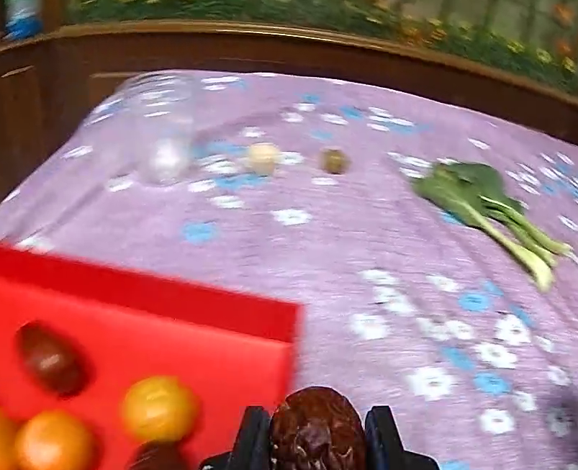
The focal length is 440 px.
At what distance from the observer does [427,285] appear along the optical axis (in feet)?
1.015

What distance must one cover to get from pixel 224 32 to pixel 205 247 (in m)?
1.052

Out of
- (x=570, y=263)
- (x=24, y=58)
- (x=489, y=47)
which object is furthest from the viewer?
(x=489, y=47)

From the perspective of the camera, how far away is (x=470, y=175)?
1.439 ft

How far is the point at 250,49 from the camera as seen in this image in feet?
3.986

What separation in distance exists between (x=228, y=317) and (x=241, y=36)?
3.748 ft

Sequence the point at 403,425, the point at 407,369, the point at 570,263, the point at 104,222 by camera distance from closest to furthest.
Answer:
1. the point at 403,425
2. the point at 407,369
3. the point at 104,222
4. the point at 570,263

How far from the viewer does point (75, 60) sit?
1.204 m

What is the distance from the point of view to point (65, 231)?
1.034 ft

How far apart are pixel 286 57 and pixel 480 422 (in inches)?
47.18

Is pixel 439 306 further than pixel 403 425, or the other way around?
pixel 439 306

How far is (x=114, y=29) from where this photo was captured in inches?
45.30

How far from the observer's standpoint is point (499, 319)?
0.935 feet

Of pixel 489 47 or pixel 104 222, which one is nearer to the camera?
pixel 104 222

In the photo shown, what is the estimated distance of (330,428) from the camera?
3.93 inches

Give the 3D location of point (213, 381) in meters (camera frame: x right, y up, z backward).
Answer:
(-0.041, -0.076, -0.222)

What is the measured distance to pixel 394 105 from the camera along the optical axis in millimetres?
630

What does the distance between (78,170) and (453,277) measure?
345mm

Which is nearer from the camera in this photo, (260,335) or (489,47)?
(260,335)

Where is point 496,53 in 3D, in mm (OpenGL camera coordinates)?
(654, 618, -1249)

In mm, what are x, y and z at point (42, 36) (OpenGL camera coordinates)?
(-765, 647, -1130)

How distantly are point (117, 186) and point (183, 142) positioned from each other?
2.77 inches

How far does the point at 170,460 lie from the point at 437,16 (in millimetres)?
1416
